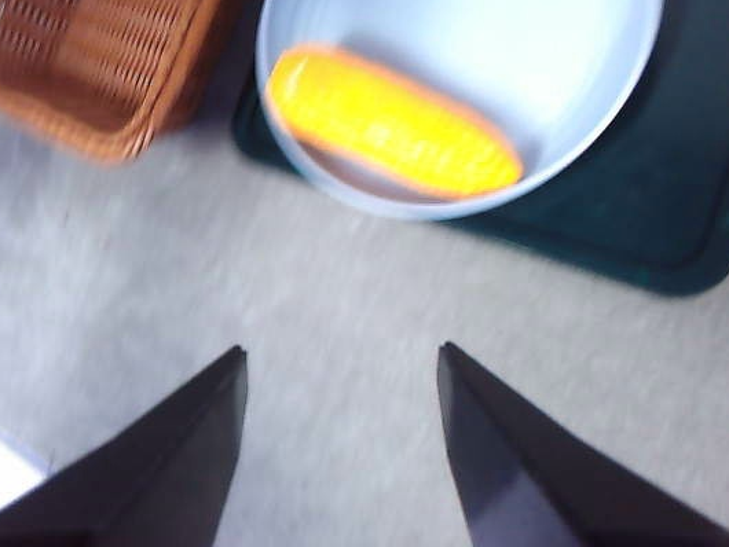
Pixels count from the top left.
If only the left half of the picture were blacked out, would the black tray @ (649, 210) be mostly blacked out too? No.
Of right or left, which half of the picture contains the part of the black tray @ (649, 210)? Right.
